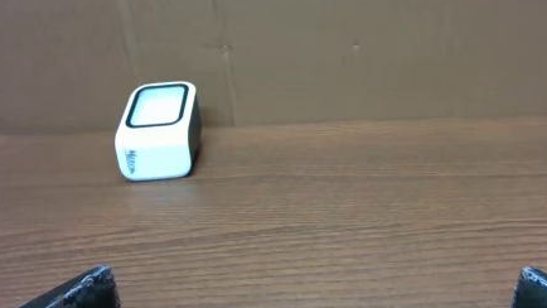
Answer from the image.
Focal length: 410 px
the white barcode scanner at (158, 136) left/right of gripper - left
